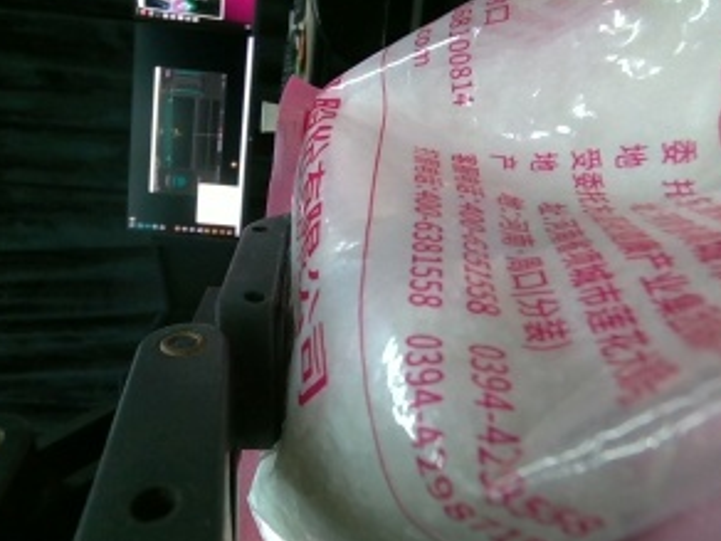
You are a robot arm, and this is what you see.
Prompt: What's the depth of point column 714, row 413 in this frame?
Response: 7 centimeters.

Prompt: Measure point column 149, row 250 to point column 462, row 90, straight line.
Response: 231 centimeters.

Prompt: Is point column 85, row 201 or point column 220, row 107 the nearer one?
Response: Point column 220, row 107.

